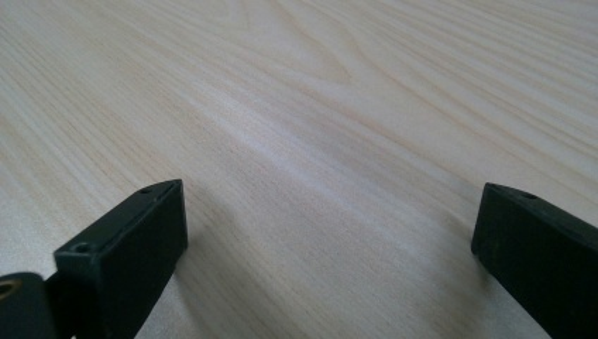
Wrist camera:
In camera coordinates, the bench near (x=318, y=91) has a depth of 12.9 centimetres.
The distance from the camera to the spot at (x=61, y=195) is 10.9 centimetres.
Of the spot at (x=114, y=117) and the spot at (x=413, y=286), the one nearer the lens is the spot at (x=413, y=286).
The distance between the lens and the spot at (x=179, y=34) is 14.5 centimetres.
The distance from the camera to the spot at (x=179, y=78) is 13.3 centimetres.
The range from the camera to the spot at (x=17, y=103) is 12.8 centimetres.
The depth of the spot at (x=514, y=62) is 13.5 centimetres.
